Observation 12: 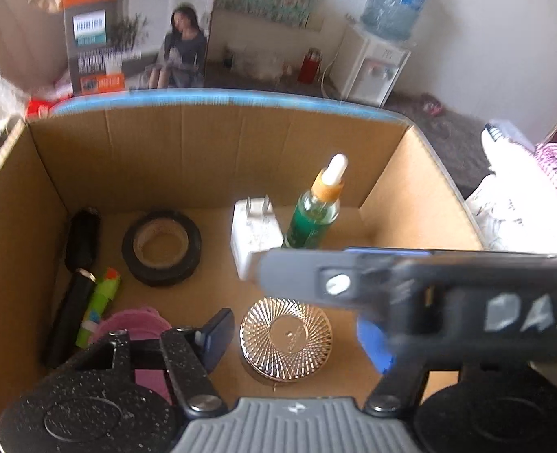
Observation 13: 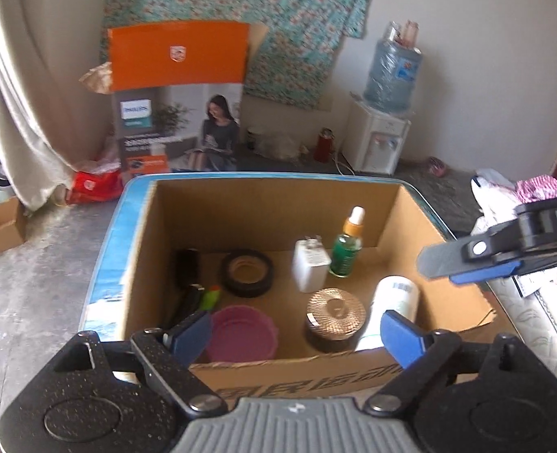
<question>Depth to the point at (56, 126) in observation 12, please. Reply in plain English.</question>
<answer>Roughly 17.1 centimeters.</answer>
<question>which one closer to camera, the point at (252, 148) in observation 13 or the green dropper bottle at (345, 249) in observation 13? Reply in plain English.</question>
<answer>The green dropper bottle at (345, 249) in observation 13, I think.</answer>
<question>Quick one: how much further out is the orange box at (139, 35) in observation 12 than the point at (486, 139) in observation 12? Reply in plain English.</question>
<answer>It's 18.3 centimeters deeper.</answer>
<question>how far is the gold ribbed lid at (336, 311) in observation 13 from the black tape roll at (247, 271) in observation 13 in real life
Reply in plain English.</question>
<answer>roughly 12.9 centimeters</answer>
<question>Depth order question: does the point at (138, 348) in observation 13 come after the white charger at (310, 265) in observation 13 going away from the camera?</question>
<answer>No</answer>
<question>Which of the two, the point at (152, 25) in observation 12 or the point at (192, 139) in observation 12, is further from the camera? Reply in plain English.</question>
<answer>The point at (152, 25) in observation 12 lies farther out.</answer>
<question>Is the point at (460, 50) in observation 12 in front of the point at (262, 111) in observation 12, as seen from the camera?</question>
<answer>No</answer>
